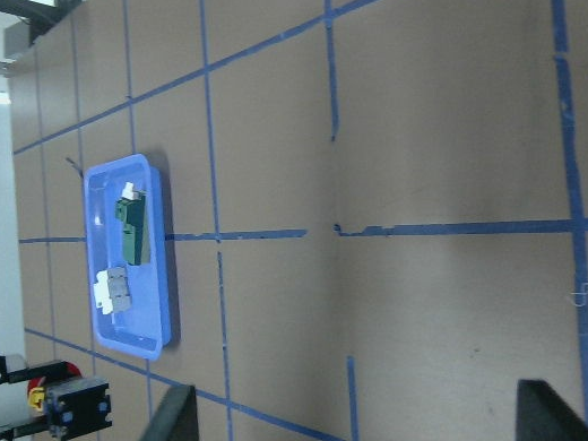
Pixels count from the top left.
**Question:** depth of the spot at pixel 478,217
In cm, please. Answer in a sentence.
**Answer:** That's 45.6 centimeters.

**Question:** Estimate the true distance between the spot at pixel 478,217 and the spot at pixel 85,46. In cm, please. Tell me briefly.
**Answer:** roughly 88.2 centimeters

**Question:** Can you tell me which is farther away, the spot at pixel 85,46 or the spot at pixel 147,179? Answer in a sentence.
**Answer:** The spot at pixel 85,46, it's more distant.

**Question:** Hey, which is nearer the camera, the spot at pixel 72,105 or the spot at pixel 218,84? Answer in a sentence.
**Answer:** The nearer one is the spot at pixel 218,84.

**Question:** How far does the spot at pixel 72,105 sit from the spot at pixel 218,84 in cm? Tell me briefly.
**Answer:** Roughly 51.6 centimeters in a straight line.

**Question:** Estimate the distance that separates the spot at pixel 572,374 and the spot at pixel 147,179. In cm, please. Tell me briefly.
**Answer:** Around 64.5 centimeters, point to point.

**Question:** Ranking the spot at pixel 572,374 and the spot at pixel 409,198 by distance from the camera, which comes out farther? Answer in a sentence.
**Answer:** The spot at pixel 409,198 sits farther back.

